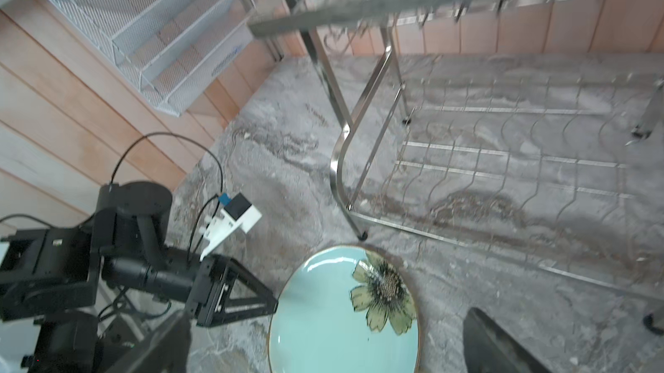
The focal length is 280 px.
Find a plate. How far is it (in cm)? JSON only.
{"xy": [342, 345], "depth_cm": 35.9}
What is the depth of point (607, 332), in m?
0.281
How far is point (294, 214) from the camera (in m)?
0.527
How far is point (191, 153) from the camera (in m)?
0.798
